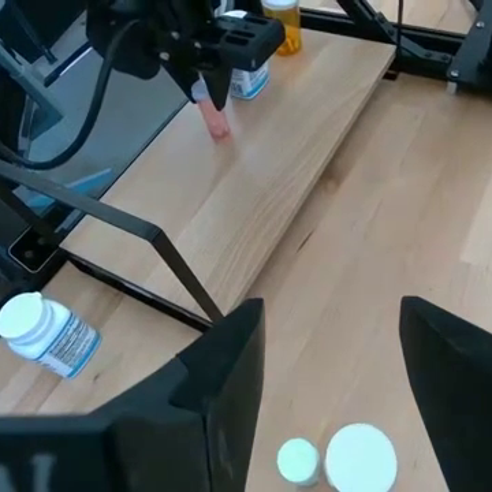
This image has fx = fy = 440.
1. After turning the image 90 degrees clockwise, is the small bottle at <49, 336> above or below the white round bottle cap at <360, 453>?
Above
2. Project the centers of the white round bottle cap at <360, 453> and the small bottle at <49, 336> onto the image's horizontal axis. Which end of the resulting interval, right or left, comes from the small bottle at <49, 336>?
Left
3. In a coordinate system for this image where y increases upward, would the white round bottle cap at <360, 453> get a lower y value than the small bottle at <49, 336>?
Yes
